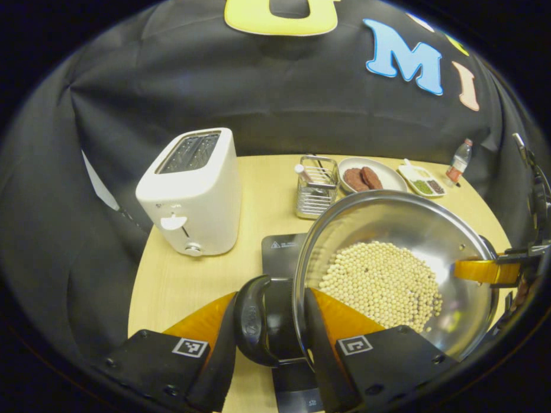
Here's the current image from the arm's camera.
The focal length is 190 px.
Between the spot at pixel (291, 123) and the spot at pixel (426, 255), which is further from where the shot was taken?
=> The spot at pixel (291, 123)
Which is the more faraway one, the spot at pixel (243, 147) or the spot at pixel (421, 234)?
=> The spot at pixel (243, 147)
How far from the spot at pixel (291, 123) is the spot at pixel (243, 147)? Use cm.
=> Around 16.6 centimetres
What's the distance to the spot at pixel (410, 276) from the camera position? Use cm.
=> Around 18.4 centimetres
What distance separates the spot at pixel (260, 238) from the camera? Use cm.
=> Around 36.5 centimetres
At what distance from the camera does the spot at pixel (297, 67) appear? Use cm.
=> Around 35.6 centimetres
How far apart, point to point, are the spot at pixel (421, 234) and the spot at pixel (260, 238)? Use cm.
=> Around 28.6 centimetres
